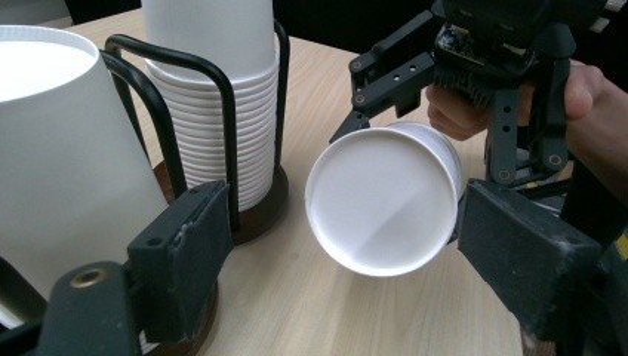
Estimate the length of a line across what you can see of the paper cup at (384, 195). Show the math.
Actual size ≈ 5.3 cm
Opposite edges: (371, 127), (399, 274)
Apparent size = √((399 − 371)² + (274 − 127)²) = 150 px
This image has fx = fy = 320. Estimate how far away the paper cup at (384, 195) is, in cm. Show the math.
Depth = focal length × actual size / apparent size = 320 × 5.3 / 150 = 11.3 cm
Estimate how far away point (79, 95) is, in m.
0.09
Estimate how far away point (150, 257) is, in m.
0.06
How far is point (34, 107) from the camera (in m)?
0.08
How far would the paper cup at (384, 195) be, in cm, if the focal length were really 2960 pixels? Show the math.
Depth = focal length × actual size / apparent size = 2960 × 5.3 / 150 = 104.6 cm
